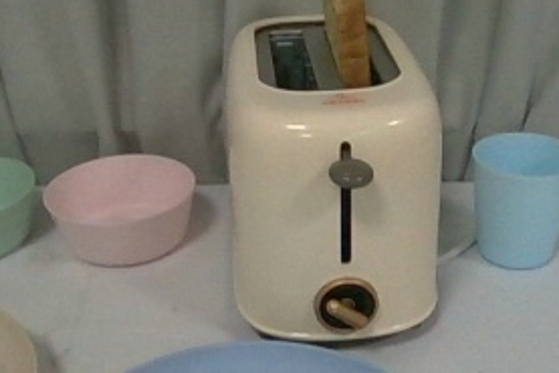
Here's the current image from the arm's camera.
The cream toaster measures 124 millimeters across.
The camera sees the cream toaster at a depth of 445 millimeters.
